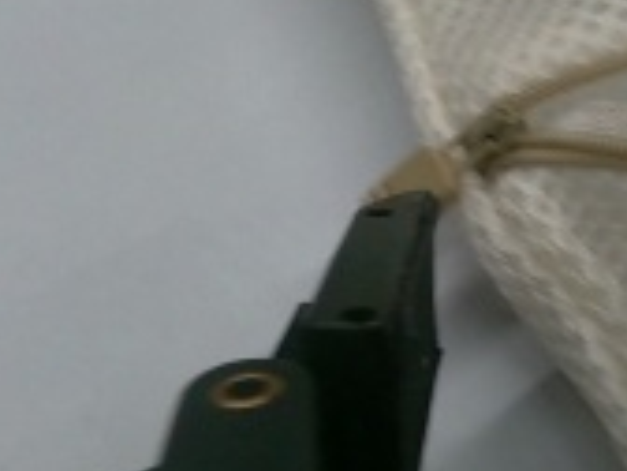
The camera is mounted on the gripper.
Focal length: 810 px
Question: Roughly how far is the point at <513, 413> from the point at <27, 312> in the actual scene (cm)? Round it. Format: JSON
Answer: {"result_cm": 8}

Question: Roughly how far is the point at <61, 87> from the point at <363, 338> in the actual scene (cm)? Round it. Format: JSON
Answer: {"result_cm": 12}

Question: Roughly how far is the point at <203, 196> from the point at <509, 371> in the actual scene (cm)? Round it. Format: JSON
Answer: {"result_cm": 7}

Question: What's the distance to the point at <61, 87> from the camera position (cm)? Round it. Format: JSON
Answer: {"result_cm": 18}

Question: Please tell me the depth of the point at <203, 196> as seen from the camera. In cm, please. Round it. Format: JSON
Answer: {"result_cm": 16}

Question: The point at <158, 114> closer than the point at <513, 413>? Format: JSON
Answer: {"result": false}

